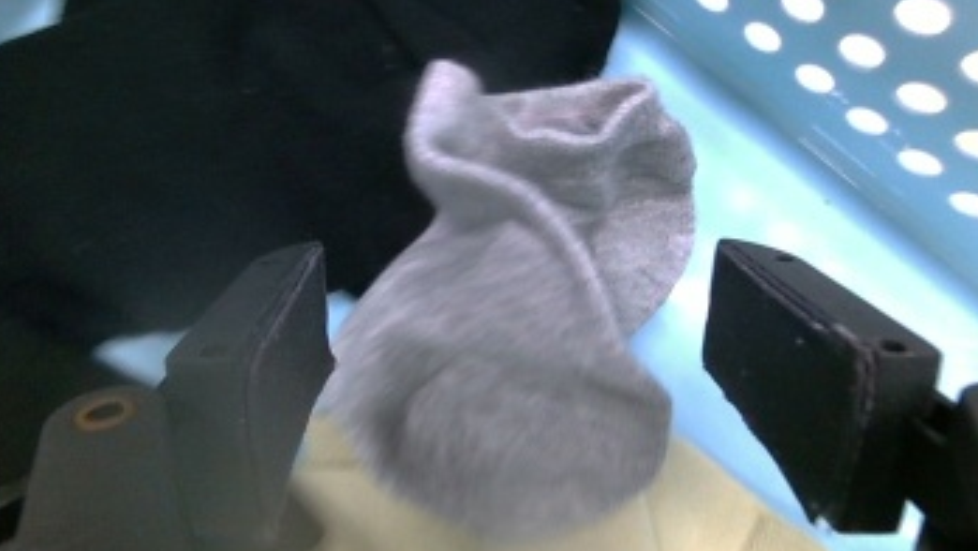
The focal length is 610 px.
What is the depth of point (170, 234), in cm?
15.0
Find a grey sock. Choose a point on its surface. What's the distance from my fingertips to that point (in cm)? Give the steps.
Where the fingertips would meet: pixel (511, 279), depth ≈ 11.2 cm
Grey sock: pixel (496, 400), depth ≈ 12.0 cm
Forward = object depth - fingertip depth = 12.0 - 11.2 = 0.8 cm
Right of the fingertips ≈ -0.2 cm
Down from the fingertips ≈ 2.4 cm
Straight-line distance = √(forward² + right² + down²) = √(0.8² + (-0.2)² + 2.4²) = 2.5 cm
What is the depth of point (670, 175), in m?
0.126
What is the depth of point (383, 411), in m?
0.119
